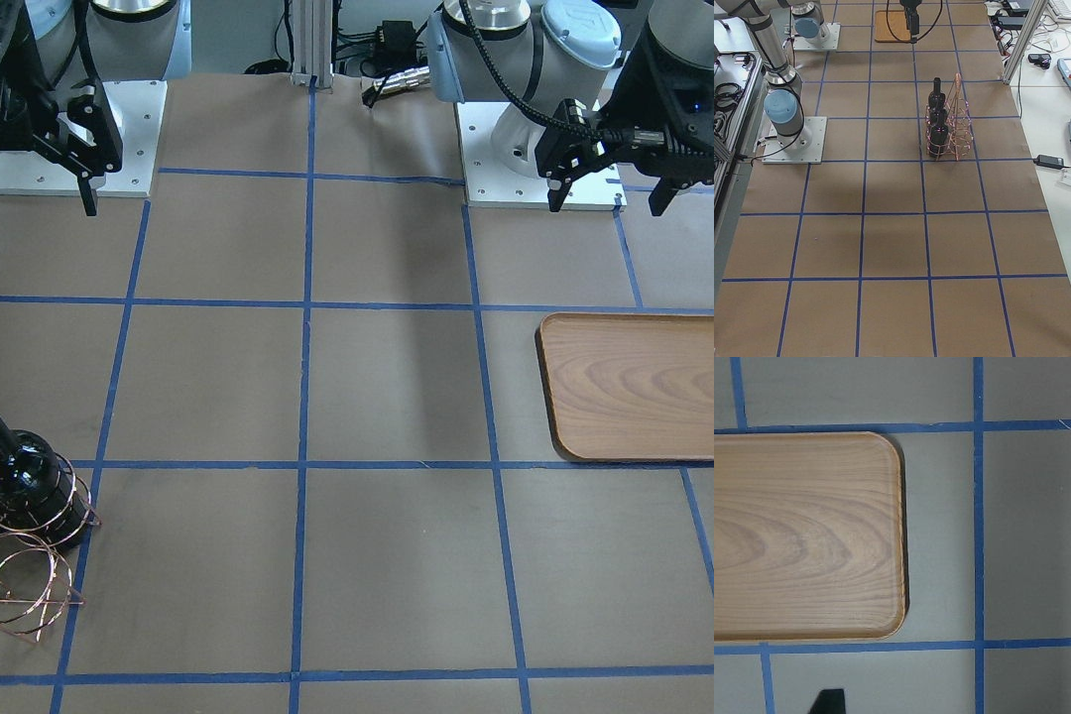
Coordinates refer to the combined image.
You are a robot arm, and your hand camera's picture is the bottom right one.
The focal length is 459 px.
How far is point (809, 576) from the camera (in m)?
0.501
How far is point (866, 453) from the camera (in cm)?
47.7
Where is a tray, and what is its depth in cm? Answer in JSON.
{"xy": [767, 538], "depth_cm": 49.2}
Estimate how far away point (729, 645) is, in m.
0.516
